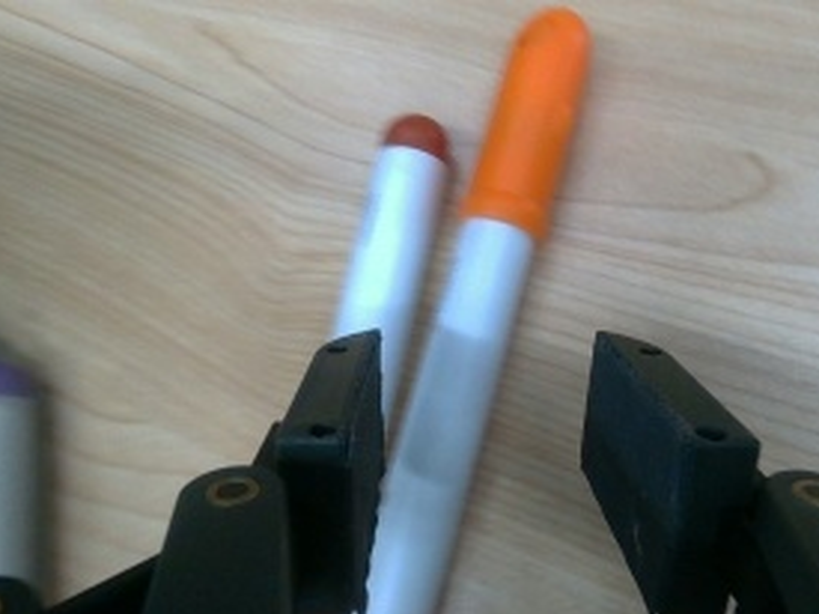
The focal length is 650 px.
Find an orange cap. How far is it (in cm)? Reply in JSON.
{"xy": [543, 81], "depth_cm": 12.3}
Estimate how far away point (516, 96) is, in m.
0.123
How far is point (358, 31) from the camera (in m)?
0.153
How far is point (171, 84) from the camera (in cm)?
16.3
